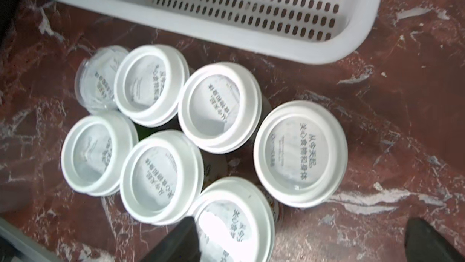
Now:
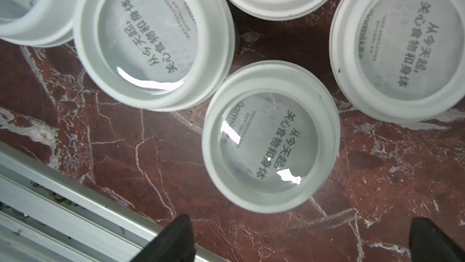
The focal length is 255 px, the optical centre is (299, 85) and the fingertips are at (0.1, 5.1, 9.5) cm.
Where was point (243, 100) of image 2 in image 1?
[205, 208]
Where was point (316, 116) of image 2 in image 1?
[246, 210]
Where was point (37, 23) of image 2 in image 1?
[105, 180]
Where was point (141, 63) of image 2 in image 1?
[154, 194]
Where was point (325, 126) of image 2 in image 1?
[249, 217]
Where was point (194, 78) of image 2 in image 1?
[177, 199]
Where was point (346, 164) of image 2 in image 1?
[319, 257]
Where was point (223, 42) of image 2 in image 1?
[194, 173]
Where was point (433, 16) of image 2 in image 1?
[310, 130]
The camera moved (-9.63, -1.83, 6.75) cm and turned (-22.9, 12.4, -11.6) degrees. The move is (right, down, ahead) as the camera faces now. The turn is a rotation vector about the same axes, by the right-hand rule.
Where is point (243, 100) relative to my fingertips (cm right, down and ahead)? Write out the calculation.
In image 1: (205, 208)
Lens distortion: small
With the camera's turn undone = (205, 208) rotated by (22.9, -12.4, 11.6) degrees = (134, 78)
Disparity in x = 134 - 243 = -109 px
Pixels from centre = 134 - 299 = -165 px
Depth = (focal length * move right - pixels from centre * move ahead) / disparity = (255 * (-9.63) - (-165) * 6.75) / (-109) = (-2455.65 - (-1113.75)) / (-109) = -1341.9 / (-109) = 12.3 cm
Right of the camera = (x - centre x) * depth / focal length = (243 - 299) * 12.3 / 255 = -2.7 cm
Down from the camera = (y - centre y) * depth / focal length = (100 - 85) * 12.3 / 255 = 0.7 cm
Offset = (right, down, depth) - fingertips = (-2.7, 0.7, 12.3) - (0.1, 5.1, 9.5) = (-2.8, -4.4, 2.8) cm
Would closing now pinch that exact spot? no
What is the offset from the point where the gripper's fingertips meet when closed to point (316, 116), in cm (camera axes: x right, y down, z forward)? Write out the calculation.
In image 1: (246, 210)
Lens distortion: small
With the camera's turn undone = (246, 210) rotated by (22.9, -12.4, 11.6) degrees = (179, 86)
Disparity in x = 179 - 316 = -137 px
Pixels from centre = 179 - 299 = -120 px
Depth = (focal length * move right - pixels from centre * move ahead) / disparity = (255 * (-9.63) - (-120) * 6.75) / (-137) = (-2455.65 - (-810)) / (-137) = -1645.65 / (-137) = 12.0 cm
Right of the camera ~ 0.8 cm
Down from the camera ~ 1.3 cm
Offset = (right, down, depth) - fingertips = (0.8, 1.3, 12.0) - (0.1, 5.1, 9.5) = (0.7, -3.8, 2.5) cm
Would closing now pinch that exact spot? no
